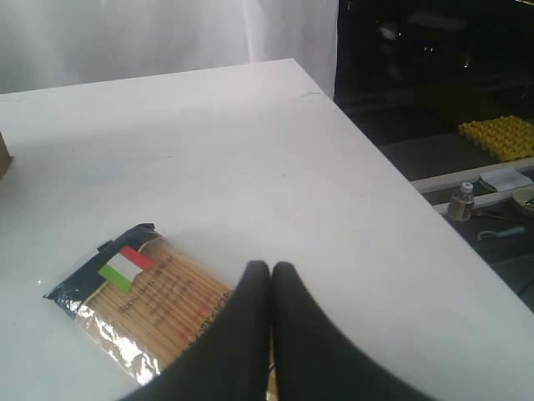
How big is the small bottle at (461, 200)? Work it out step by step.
True size ~ 10.0 cm
Opposite edges: (456, 221), (467, 182)
Size in pixels = sqrt((467 - 456)**2 + (221 - 182)**2) = 41 px
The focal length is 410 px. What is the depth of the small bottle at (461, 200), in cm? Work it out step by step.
Distance from the camera = focal length * true size / size in pixels = 410 * 10.0 / 41 = 100.0 cm
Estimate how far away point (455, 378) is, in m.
0.28
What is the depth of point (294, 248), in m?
0.37
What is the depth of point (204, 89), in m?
0.64
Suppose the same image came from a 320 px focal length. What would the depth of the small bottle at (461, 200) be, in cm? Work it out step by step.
Distance from the camera = focal length * true size / size in pixels = 320 * 10.0 / 41 = 78.0 cm
